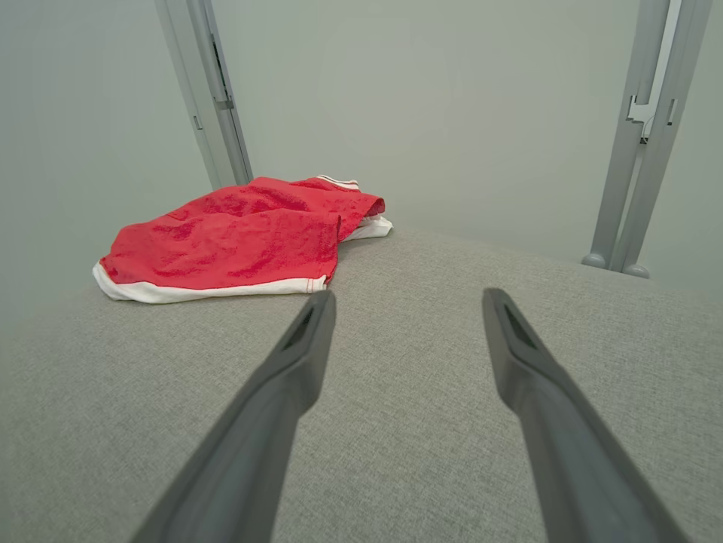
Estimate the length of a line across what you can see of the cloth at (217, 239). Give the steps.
Real size ~ 32.7 cm
Opposite edges: (111, 247), (390, 227)
Apparent size = sqrt((390 - 111)**2 + (247 - 227)**2) = 280 px
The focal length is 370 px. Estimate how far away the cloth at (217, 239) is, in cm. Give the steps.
Distance = focal length * real size / apparent size = 370 * 32.7 / 280 = 43.2 cm
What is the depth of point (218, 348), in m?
0.306
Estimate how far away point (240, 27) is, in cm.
91.3
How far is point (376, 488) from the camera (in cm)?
19.7
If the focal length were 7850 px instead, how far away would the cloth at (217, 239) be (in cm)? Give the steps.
Distance = focal length * real size / apparent size = 7850 * 32.7 / 280 = 916.8 cm
